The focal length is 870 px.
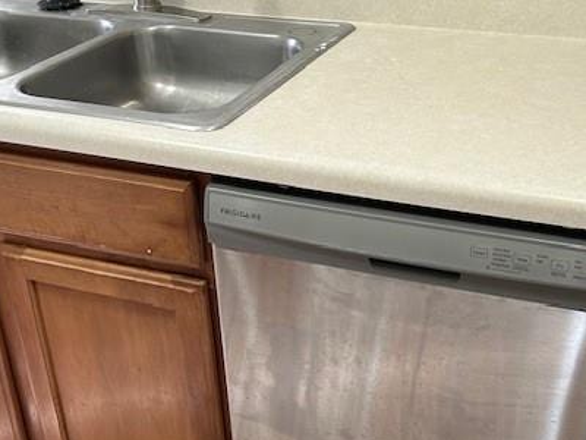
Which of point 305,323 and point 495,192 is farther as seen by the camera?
point 305,323

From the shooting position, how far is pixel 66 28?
177cm

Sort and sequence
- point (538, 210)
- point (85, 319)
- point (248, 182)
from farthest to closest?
point (85, 319)
point (248, 182)
point (538, 210)

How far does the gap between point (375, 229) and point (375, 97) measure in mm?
298

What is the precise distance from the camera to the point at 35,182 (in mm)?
1293

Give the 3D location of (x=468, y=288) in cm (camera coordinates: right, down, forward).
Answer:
(21, 8, 104)

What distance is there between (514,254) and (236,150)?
0.37 meters

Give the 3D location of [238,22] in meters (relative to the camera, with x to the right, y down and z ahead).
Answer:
(-0.10, -0.37, 1.67)

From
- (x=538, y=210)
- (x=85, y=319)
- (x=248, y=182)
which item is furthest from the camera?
(x=85, y=319)

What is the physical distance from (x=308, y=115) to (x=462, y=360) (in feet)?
1.31

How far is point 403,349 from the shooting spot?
3.69 feet

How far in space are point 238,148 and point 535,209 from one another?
38 cm

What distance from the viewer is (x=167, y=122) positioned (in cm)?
120

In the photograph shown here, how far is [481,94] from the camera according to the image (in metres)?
1.28

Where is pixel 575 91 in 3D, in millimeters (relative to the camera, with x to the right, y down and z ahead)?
(417, -190, 1279)

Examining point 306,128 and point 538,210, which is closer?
point 538,210

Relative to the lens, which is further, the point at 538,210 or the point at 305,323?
the point at 305,323

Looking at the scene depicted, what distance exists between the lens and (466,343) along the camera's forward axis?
1.08 metres

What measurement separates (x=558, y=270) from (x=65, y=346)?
832 millimetres

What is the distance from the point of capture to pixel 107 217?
1263 millimetres

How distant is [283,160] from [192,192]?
16cm

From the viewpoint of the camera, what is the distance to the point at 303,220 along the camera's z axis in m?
1.10

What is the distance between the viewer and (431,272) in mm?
1062
